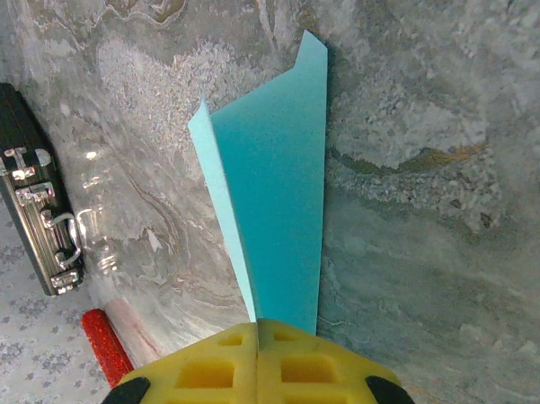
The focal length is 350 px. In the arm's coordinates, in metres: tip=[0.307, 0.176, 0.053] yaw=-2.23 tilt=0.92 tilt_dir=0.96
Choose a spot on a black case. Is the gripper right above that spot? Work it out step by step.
Black case: pixel (17, 149)
Going straight down, the gripper lands at: (350, 279)
Gap right in the picture ≈ -0.444 m
Gap up in the picture ≈ -0.052 m (measured parallel to the ground, though from here the point appears above the landing spot)
Picture right, in the arm's axes = (cos(yaw), sin(yaw)) = (cos(-2.23), sin(-2.23)) = (-0.612, -0.790)
Picture up, in the arm's axes = (-sin(yaw), cos(yaw)) = (0.790, -0.612)
Move = gap right · picture right + gap up · picture up = -0.444 · (-0.612, -0.790) + (-0.052) · (0.790, -0.612) = (0.231, 0.383) m
Goal = tip + move = (0.307, 0.176) + (0.231, 0.383) = (0.538, 0.559) m
Length of the move = √(0.231² + 0.383²) = 0.447 m
Lined up (within 0.02 m)? 0.447 ≥ 0.02, so no
